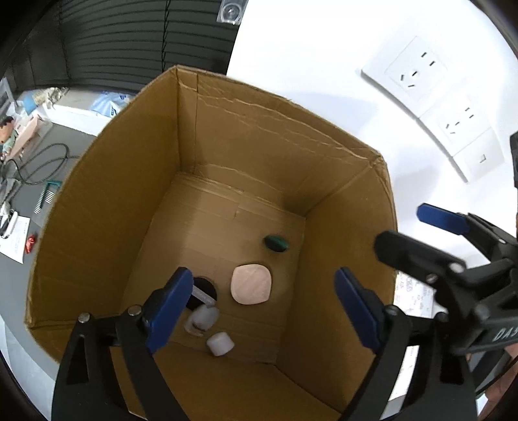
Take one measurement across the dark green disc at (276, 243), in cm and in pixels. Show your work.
True span ≈ 4.3 cm
Edges: (263, 240), (288, 246)
Span in the image = √((288 − 263)² + (246 − 240)²) = 26 px
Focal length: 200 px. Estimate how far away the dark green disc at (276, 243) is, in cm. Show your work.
Depth = focal length × true span / span in the image = 200 × 4.3 / 26 = 33.1 cm
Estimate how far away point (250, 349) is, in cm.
26.4
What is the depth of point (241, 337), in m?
0.267
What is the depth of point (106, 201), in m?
0.157
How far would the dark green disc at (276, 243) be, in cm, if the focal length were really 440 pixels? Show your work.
Depth = focal length × true span / span in the image = 440 × 4.3 / 26 = 72.8 cm
